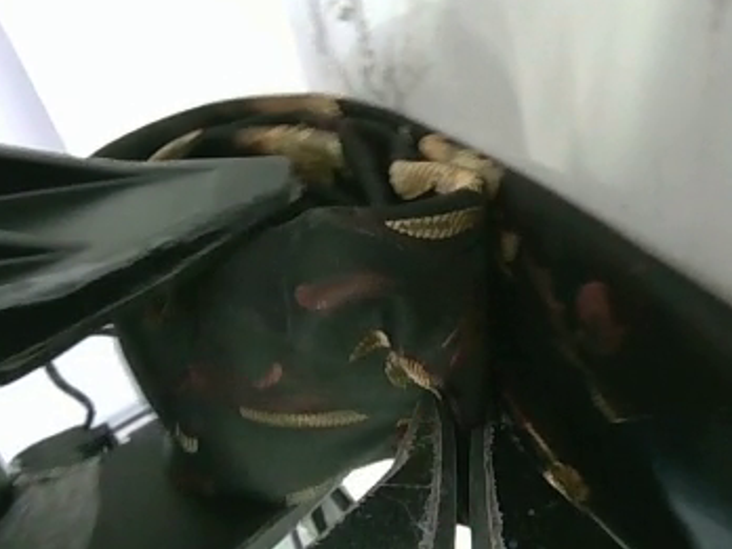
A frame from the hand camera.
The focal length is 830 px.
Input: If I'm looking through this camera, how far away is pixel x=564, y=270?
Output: I'd say 11.6 cm.
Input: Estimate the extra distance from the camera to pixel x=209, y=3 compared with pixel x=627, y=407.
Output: Pixel x=209, y=3 is farther by 9.2 cm.
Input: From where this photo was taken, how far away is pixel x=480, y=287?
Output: 12.9 cm or so.
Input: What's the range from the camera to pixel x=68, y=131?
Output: 58.0 cm from the camera.
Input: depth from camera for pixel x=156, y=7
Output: Approximately 24.8 cm.
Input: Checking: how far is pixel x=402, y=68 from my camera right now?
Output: 13.8 cm or so.
